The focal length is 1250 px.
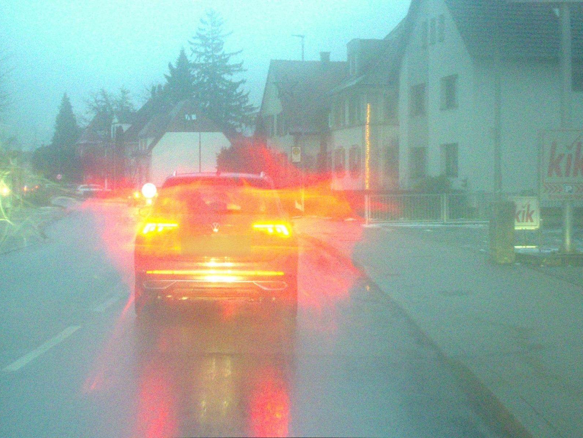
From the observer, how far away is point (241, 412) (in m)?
12.8

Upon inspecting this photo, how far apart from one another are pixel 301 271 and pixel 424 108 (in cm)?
4531

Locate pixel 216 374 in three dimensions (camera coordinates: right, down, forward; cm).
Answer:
(-77, 158, 1281)

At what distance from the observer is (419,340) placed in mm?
12249

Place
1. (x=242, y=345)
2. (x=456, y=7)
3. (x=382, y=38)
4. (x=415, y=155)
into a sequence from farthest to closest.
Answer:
(x=382, y=38) → (x=415, y=155) → (x=456, y=7) → (x=242, y=345)

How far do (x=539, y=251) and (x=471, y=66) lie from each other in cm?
2926

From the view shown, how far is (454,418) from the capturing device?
8.16 m

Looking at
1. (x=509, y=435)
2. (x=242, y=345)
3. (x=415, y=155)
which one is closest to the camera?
(x=509, y=435)

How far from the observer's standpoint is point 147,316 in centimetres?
1282

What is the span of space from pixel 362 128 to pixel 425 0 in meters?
14.2

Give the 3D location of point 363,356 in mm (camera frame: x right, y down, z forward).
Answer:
(649, 1229, 11239)

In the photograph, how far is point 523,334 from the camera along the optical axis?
1205cm

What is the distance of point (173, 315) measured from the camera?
501 inches

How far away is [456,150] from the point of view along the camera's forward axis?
5327 centimetres

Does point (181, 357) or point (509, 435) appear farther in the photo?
point (181, 357)

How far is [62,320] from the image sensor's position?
12.9 meters

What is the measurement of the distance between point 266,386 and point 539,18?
1130cm

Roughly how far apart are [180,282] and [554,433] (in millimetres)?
6282

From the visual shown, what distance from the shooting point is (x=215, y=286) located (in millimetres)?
12755

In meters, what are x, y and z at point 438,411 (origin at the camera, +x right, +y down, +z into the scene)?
(0.99, 1.28, 8.43)

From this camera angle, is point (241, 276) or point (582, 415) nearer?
point (582, 415)

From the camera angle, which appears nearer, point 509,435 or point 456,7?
point 509,435

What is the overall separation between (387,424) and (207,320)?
5047mm
